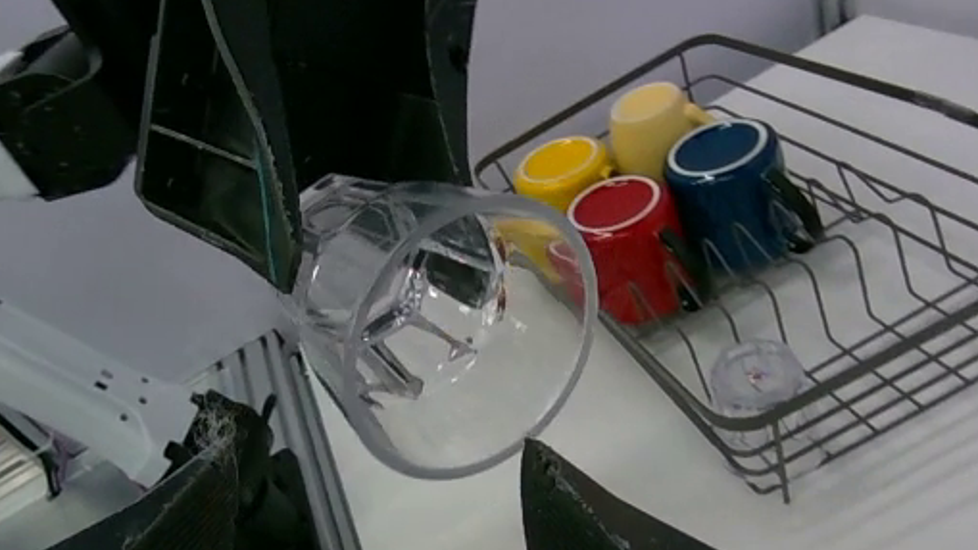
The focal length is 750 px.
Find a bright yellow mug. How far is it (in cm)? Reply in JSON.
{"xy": [563, 174], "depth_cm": 62.5}
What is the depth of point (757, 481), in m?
0.478
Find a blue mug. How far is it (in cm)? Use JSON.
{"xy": [736, 183], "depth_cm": 53.5}
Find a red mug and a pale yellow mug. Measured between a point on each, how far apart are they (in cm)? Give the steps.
Red mug: at (631, 241), depth ~ 54.2 cm
Pale yellow mug: at (650, 122), depth ~ 59.9 cm
Offset across the image ~ 11.0 cm
Depth offset = 59.9 - 54.2 = 5.7 cm
Distance = sqrt(offset across the image**2 + depth offset**2) = sqrt(11.0**2 + 5.7**2) = 12.4 cm
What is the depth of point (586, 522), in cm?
10.1
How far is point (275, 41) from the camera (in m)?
0.231
